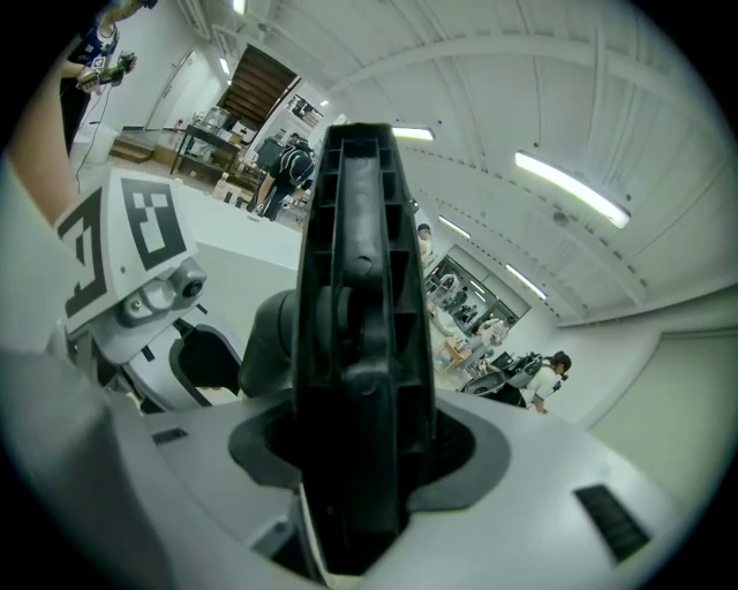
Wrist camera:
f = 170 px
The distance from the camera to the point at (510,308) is 3.93 m.
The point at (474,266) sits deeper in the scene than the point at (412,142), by 1.78 m.
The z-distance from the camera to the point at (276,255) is 1.00 m.
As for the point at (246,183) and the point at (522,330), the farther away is the point at (522,330).
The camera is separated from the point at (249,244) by 0.88 m.
